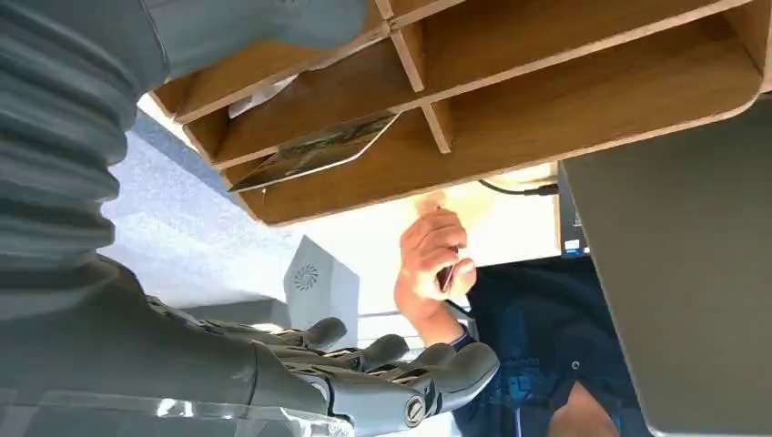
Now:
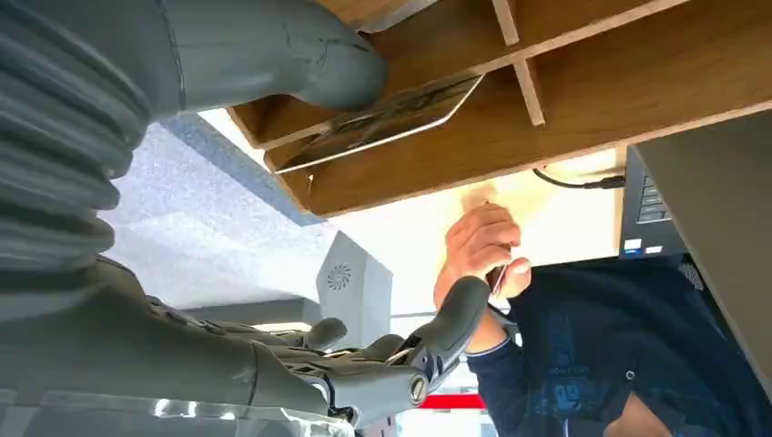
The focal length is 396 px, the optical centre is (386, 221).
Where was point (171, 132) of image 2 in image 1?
[133, 131]
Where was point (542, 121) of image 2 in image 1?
[448, 151]
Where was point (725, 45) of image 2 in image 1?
[581, 97]
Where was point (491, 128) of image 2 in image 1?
[412, 154]
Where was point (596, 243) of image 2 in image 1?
[539, 243]
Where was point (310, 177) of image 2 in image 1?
[263, 190]
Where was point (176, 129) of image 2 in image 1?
[138, 128]
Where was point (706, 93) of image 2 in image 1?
[565, 134]
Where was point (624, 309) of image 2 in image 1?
[572, 304]
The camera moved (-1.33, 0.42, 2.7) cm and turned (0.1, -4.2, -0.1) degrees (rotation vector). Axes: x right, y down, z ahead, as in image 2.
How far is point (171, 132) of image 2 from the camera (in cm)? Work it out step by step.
In image 1: (133, 131)
Lens distortion: small
Without the rotation = (133, 131) rotated by (-0.1, 4.2, 0.1) degrees = (172, 135)
Parallax in y = 135 - 132 = 3 px, too small to triangulate
Depth by eye ~ 156.7 cm
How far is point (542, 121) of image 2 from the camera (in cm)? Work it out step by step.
In image 1: (448, 151)
Lens distortion: small
Without the rotation = (448, 151) rotated by (-0.1, 4.2, 0.1) degrees = (478, 151)
Parallax in x = 478 - 542 = -64 px
Pixels from centre = 478 - 386 = 92 px
Depth = (focal length * move right - pixels from centre * move ahead) / parallax = (396 * (-1.33) - 92 * 2.7) / (-64) = (-526.68 - 248.4) / (-64) = -775.08 / (-64) = 12.1 cm
